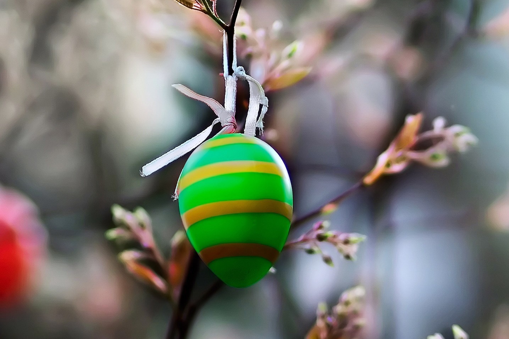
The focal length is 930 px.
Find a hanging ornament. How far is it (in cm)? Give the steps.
Location: (233, 188)
Edge pixels: (225, 35), (243, 287)
Apparent size = sqrt((243 - 225)^2 + (287 - 35)^2) = 253 px
Physical size: about 8.2 cm
Distance = focal length * physical size / apparent size = 930 * 8.2 / 253 = 30.1 cm
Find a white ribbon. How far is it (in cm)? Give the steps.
Location: (220, 112)
Edge pixels: (142, 176), (254, 79)
Apparent size = sqrt((254 - 142)^2 + (176 - 79)^2) = 148 px
Physical size: about 5.3 cm
Distance = focal length * physical size / apparent size = 930 * 5.3 / 148 = 33.3 cm
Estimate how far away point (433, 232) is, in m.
0.537
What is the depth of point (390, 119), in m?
0.544
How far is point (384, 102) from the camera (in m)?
0.553
